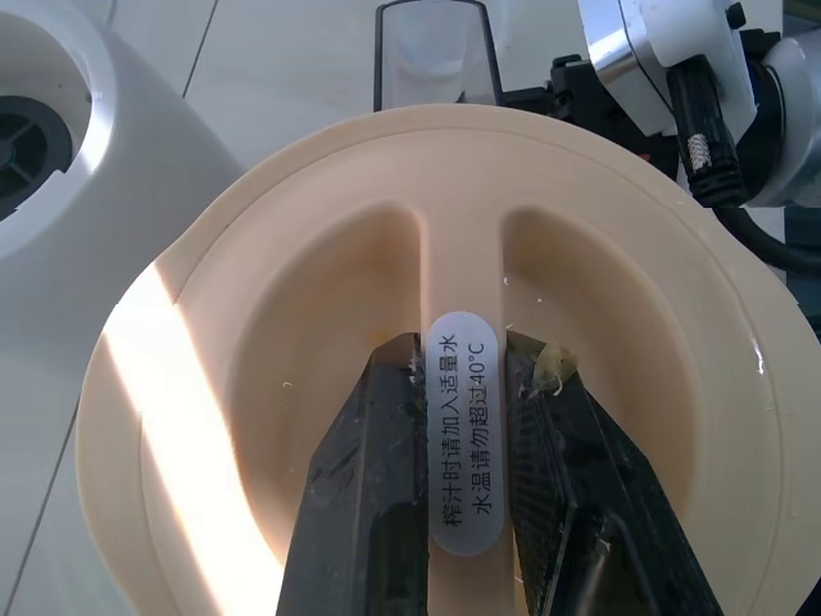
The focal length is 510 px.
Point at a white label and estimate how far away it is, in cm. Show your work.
Position in the image: (462, 424)
Endpoints: (462, 311), (469, 554)
Apparent size = √((469 − 462)² + (554 − 311)²) = 243 px
Physical size ≈ 4.1 cm
Distance from the camera = focal length × physical size ÷ apparent size = 510 × 4.1 ÷ 243 = 8.6 cm
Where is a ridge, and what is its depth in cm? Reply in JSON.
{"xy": [457, 271], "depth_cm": 9.8}
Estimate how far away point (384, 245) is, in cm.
11.3
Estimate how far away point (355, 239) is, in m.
0.111
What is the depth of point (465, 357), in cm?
9.0
